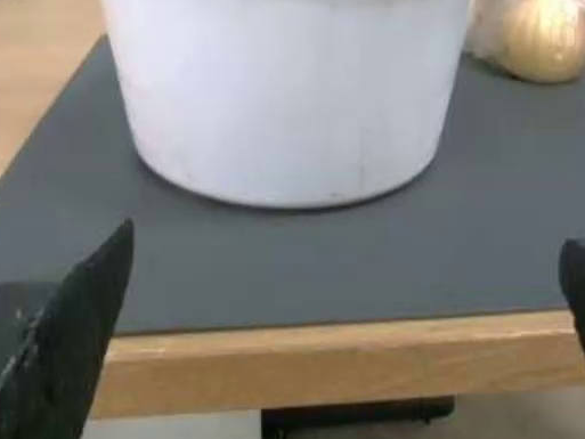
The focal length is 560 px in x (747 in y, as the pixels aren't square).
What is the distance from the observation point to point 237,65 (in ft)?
0.867

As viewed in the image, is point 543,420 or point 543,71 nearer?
point 543,71

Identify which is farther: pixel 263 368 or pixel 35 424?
pixel 263 368

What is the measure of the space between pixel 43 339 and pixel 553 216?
28.9 cm

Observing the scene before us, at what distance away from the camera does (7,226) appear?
0.289 meters

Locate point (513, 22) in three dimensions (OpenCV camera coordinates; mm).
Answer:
(183, -122, 461)

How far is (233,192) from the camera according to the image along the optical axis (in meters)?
0.300

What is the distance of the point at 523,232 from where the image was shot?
0.976ft

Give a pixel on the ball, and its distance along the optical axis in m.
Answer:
[541, 21], 0.452 m

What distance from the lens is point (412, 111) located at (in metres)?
0.301

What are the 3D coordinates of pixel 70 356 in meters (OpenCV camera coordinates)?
(-0.040, 0.019, 0.100)

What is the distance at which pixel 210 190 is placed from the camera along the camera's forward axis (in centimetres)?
30.2

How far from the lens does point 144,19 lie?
27.1 cm

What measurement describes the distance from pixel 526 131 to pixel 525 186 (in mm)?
76

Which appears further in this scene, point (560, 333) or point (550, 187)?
point (550, 187)

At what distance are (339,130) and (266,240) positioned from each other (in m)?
0.056

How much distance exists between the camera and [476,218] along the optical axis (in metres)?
0.306

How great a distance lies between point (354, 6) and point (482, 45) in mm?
279
